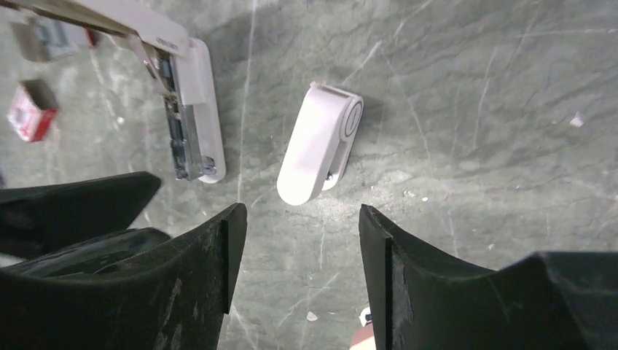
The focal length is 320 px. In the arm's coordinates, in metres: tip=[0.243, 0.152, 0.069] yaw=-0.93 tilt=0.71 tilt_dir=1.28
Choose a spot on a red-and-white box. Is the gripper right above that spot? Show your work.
Red-and-white box: pixel (33, 111)
Where the gripper would land: (351, 175)
Offset right in the image ≈ -0.342 m
Offset up in the image ≈ 0.025 m
Image right, in the arm's axes = (cos(yaw), sin(yaw)) = (cos(-0.93), sin(-0.93)) = (0.598, -0.802)
Image up, in the arm's axes = (-sin(yaw), cos(yaw)) = (0.802, 0.598)
Move = offset right × image right + offset up × image up = -0.342 × (0.598, -0.802) + 0.025 × (0.802, 0.598) = (-0.184, 0.289) m
New position = tip + move = (0.243, 0.152) + (-0.184, 0.289) = (0.059, 0.441) m
Distance to move = √((-0.184)² + 0.289²) = 0.343 m
Lined up (within 0.02 m)? 0.343 ≥ 0.02, so no
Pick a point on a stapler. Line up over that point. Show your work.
Stapler: pixel (173, 54)
Where the gripper would land: (351, 175)
Offset right in the image ≈ -0.109 m
Offset up in the image ≈ 0.074 m
Image right, in the arm's axes = (cos(yaw), sin(yaw)) = (cos(-0.93), sin(-0.93)) = (0.598, -0.802)
Image up, in the arm's axes = (-sin(yaw), cos(yaw)) = (0.802, 0.598)
Move = offset right × image right + offset up × image up = -0.109 × (0.598, -0.802) + 0.074 × (0.802, 0.598) = (-0.006, 0.132) m
New position = tip + move = (0.243, 0.152) + (-0.006, 0.132) = (0.237, 0.284) m
Distance to move = √((-0.006)² + 0.132²) = 0.132 m
Lined up before moving (within 0.02 m)? 0.132 ≥ 0.02, so no
